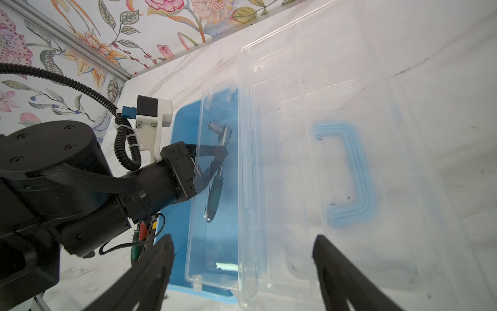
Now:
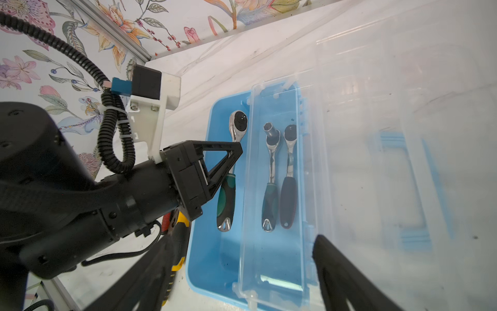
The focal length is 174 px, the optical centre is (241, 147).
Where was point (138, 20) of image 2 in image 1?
[114, 43]
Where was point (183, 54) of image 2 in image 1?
[160, 70]
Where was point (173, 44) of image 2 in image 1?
[150, 61]
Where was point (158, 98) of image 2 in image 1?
moved
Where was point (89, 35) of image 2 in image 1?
[67, 61]
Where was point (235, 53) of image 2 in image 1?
[203, 64]
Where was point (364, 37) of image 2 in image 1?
[310, 38]
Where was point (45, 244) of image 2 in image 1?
moved
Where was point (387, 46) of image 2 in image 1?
[328, 44]
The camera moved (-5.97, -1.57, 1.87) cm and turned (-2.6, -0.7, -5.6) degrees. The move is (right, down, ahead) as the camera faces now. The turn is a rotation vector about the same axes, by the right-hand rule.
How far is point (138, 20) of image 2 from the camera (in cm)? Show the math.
In image 1: (114, 43)
Lens distortion: small, but non-square pixels can throw off triangulation
Depth ≈ 57.9 cm
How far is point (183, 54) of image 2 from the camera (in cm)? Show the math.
In image 1: (160, 70)
Lens distortion: small, but non-square pixels can throw off triangulation
Depth ≈ 57.3 cm
